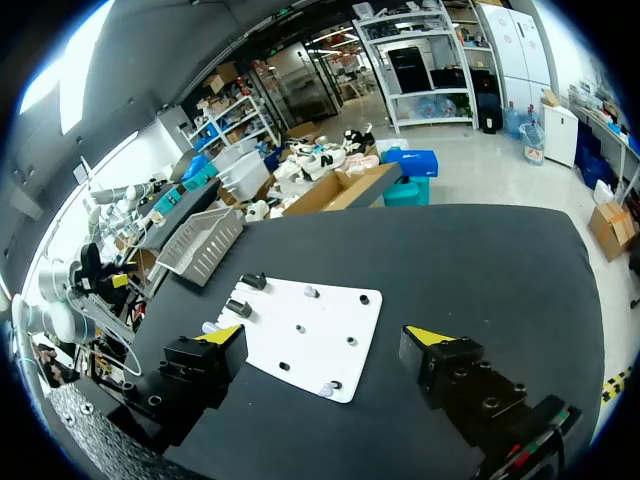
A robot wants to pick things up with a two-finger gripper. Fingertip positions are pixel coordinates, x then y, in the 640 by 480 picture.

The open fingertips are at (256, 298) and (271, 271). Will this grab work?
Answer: Yes

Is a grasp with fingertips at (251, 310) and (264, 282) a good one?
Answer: No

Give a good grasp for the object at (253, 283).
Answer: [[248, 297], [265, 271]]

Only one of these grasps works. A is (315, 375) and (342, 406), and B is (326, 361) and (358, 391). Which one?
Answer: A

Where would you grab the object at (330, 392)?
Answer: [[312, 406], [349, 371]]

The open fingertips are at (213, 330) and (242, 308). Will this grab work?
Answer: No

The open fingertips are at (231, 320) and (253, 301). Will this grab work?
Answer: Yes

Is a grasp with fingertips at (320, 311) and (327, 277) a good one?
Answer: No

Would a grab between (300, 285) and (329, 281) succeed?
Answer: No

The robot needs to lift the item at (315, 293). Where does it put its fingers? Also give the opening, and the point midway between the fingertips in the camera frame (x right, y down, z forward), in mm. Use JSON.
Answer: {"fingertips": [[311, 304], [314, 284]], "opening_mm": 35, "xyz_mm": [-18, 66, 321]}

